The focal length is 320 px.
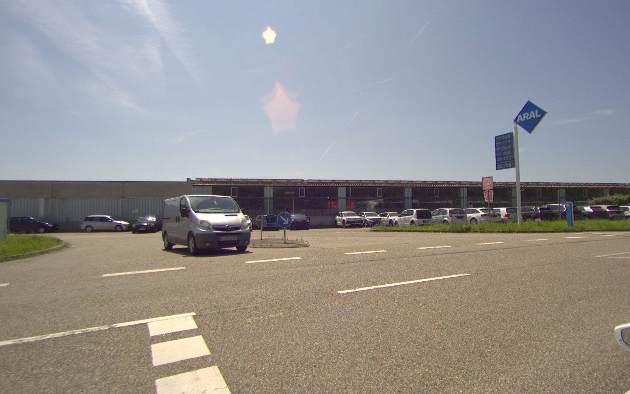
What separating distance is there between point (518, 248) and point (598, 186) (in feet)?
159

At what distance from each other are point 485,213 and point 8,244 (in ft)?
85.0

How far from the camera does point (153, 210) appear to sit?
107 feet

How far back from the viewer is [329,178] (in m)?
37.4

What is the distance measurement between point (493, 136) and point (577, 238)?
426 inches

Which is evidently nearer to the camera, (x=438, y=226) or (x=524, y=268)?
(x=524, y=268)

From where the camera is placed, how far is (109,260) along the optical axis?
877cm

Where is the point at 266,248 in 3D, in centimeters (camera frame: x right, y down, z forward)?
(-175, 163, 1108)

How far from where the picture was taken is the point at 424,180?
41064 millimetres

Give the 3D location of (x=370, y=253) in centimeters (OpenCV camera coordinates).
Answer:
(157, 152, 947)

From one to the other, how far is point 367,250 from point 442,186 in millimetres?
37877

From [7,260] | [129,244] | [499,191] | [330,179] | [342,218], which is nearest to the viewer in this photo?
[7,260]

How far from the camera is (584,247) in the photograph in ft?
36.4

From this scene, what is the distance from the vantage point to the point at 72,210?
31.1m

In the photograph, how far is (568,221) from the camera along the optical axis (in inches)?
778

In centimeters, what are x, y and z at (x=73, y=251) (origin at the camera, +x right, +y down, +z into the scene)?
(-883, 182, 1167)

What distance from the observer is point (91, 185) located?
103 ft

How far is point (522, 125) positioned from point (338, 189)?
64.7 ft

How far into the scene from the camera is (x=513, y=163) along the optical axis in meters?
21.4

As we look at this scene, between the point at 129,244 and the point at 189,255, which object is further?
the point at 129,244

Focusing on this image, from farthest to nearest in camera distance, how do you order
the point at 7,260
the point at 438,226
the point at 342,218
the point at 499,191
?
the point at 499,191 → the point at 342,218 → the point at 438,226 → the point at 7,260

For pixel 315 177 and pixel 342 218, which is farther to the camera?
pixel 315 177

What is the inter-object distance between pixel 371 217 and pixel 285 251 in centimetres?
2327
